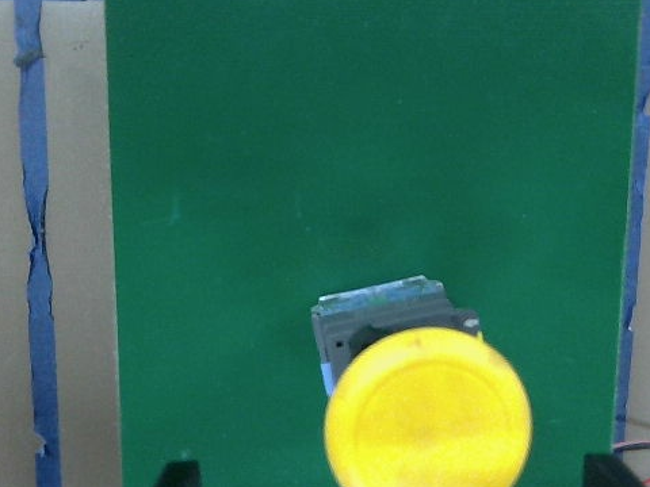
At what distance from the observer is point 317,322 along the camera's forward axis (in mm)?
174

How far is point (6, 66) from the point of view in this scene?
9.39 inches

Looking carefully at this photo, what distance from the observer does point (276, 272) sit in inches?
7.10

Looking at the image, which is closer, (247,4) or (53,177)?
(247,4)

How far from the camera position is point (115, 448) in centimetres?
25.9

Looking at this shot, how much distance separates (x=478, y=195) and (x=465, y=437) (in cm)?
7.7

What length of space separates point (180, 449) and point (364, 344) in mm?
72

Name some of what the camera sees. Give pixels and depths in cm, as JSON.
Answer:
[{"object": "green conveyor belt", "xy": [367, 125], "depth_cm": 17.7}, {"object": "yellow round-capped push button", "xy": [427, 428], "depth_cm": 12.8}]

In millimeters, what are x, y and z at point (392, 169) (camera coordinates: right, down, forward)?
(19, -21, 179)

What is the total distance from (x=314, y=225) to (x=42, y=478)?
6.74 inches

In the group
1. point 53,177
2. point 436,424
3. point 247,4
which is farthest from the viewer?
point 53,177

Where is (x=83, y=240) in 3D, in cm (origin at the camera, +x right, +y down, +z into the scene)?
(-9.4, -0.1, 24.8)

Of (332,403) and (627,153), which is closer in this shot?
(332,403)

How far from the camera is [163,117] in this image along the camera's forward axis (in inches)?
6.81

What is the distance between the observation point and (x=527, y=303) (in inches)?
7.25

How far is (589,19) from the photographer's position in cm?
17.5

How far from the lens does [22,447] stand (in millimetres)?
258

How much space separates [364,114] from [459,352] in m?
0.078
